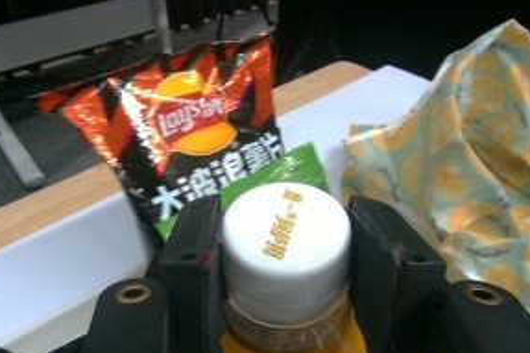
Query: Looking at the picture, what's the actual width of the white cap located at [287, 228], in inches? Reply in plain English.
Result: The span of the white cap located at [287, 228] from edge to edge is 1.1 inches.
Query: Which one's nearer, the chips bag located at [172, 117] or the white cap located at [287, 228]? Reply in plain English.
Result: Between the chips bag located at [172, 117] and the white cap located at [287, 228], the one that comes first in depth is the white cap.
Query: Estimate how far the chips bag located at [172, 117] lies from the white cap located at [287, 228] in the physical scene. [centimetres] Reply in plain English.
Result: A straight line from the white cap located at [287, 228] to the chips bag located at [172, 117] would be 17.9 centimetres long.
